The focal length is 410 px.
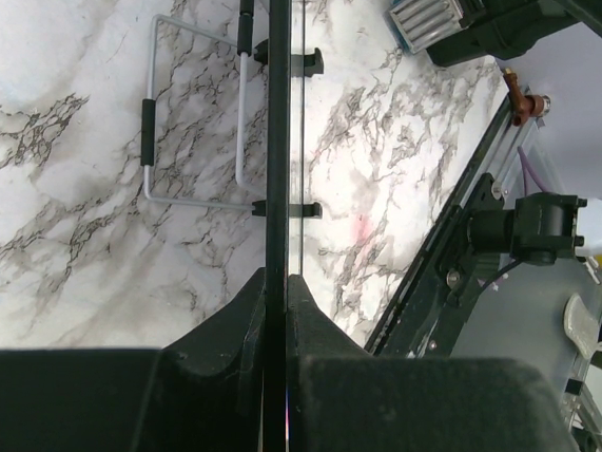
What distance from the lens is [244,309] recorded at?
0.10 metres

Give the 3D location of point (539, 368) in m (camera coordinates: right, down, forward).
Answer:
(0.436, 0.260, 0.751)

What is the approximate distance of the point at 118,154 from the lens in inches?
12.64

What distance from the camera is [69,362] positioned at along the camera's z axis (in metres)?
0.03

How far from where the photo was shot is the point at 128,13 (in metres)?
0.33

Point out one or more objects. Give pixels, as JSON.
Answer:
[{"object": "wire stand", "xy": [195, 116]}]

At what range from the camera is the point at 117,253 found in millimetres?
319

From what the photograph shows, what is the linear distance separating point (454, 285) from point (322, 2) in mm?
404

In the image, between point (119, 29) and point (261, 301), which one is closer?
point (261, 301)

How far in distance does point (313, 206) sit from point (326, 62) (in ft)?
0.56

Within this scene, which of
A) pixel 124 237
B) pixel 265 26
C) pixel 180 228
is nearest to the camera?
pixel 124 237

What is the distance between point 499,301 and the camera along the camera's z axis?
668 millimetres

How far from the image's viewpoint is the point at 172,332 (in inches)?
13.52

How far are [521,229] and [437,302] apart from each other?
14.4 centimetres

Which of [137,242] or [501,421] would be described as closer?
[501,421]

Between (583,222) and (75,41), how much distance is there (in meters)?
0.54

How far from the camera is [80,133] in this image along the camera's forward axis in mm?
305

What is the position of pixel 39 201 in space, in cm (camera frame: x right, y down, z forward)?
(-18.5, -1.8, 28.8)
